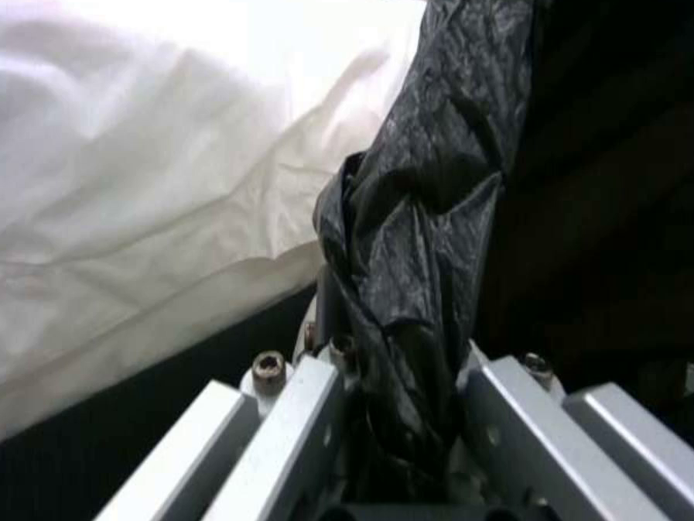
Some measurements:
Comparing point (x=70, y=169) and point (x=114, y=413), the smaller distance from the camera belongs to point (x=70, y=169).
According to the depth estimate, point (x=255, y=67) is 281 millimetres from the camera.
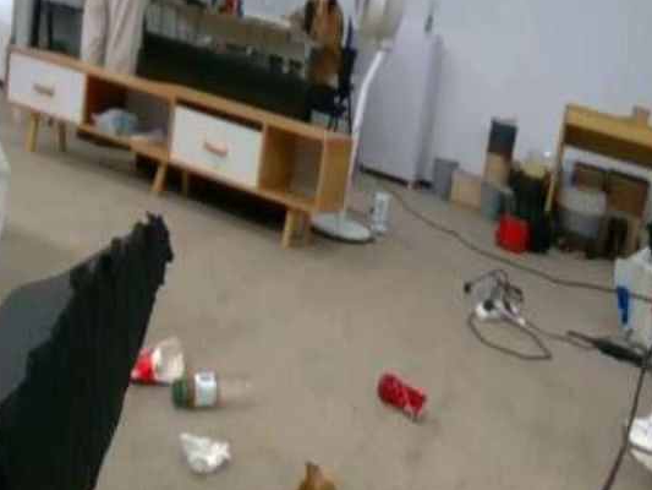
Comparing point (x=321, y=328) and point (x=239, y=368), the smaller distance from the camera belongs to point (x=239, y=368).
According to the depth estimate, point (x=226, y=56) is 2973 millimetres from the camera.
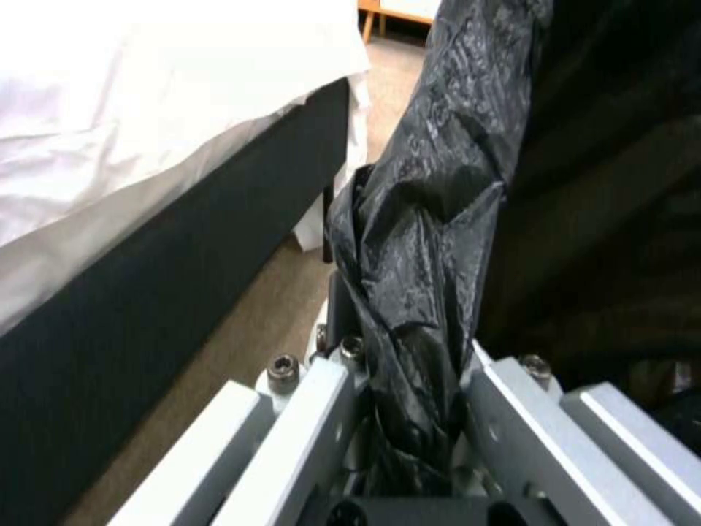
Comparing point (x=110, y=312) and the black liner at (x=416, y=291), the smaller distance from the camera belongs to the black liner at (x=416, y=291).
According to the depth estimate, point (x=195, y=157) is 386 millimetres from the camera.
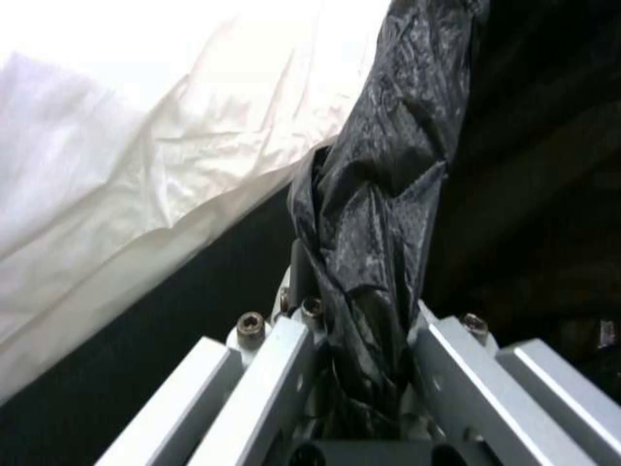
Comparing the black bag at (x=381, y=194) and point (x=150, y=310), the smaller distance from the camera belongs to the black bag at (x=381, y=194).
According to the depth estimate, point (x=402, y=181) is 100 millimetres from the camera.
